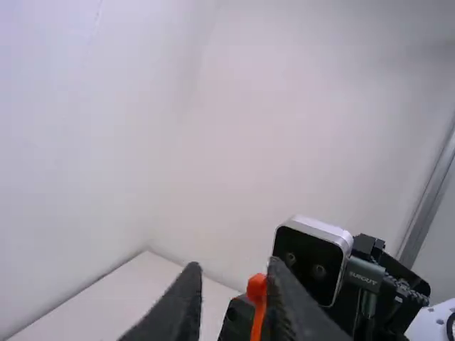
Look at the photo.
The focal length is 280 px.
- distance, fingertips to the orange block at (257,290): 1.1 centimeters
